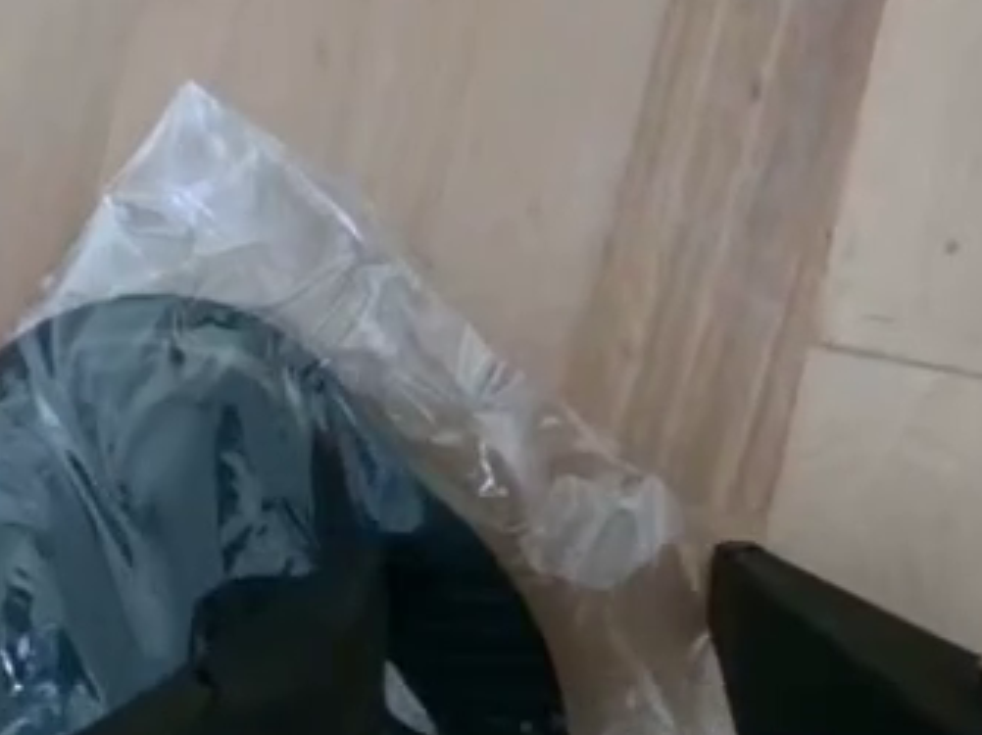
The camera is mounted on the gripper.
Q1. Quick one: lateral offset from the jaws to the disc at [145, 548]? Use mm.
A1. left 48

